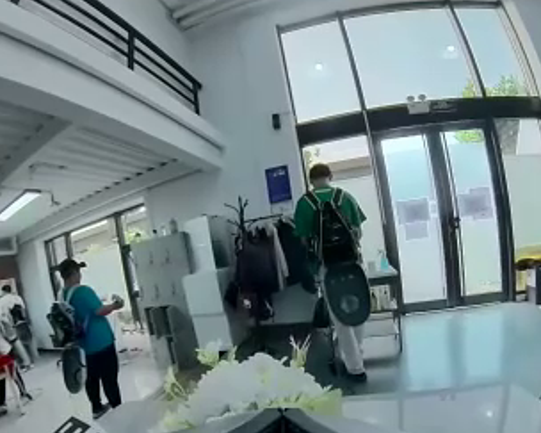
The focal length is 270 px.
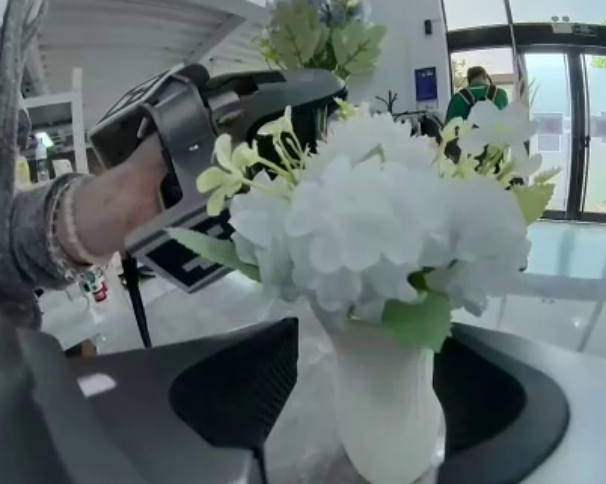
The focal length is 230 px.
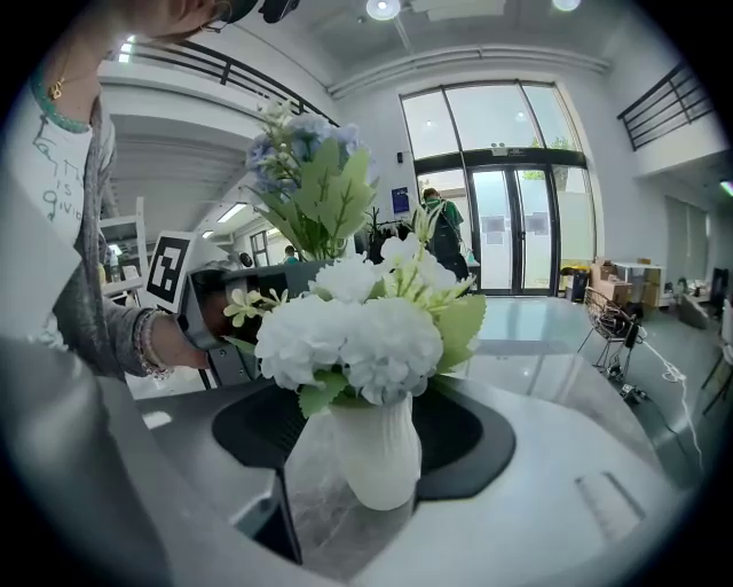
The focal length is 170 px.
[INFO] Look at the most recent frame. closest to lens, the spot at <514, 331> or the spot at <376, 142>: the spot at <514, 331>
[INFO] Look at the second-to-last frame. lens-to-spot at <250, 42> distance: 2.28 m
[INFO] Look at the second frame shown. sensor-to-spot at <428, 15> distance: 1.81 m
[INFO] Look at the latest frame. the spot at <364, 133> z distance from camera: 2.84 m
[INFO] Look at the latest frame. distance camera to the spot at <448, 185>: 2.69 m
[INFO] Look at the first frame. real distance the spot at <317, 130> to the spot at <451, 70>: 2.01 m
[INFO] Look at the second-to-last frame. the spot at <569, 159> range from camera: 1.46 m
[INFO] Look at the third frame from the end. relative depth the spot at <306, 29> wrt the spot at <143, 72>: 0.96 m
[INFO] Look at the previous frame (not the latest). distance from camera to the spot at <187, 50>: 2.24 m
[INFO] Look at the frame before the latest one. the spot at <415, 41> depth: 2.07 m
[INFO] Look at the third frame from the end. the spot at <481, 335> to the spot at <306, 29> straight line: 4.51 m
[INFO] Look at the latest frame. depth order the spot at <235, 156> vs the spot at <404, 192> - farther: the spot at <404, 192>
